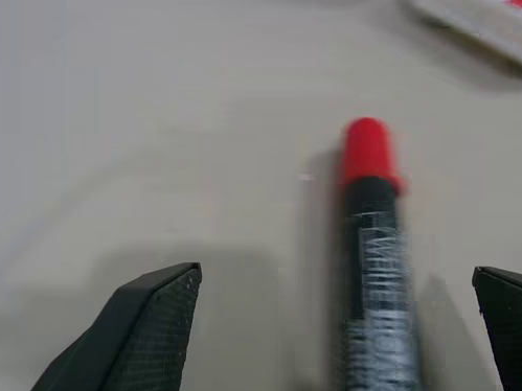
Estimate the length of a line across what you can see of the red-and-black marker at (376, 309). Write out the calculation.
Real size ≈ 1.6 cm
Edge pixels: (344, 309), (412, 309)
Apparent size = 412 - 344 = 68 px
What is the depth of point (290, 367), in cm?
10.6
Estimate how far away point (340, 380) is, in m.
0.09
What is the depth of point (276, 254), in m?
0.12
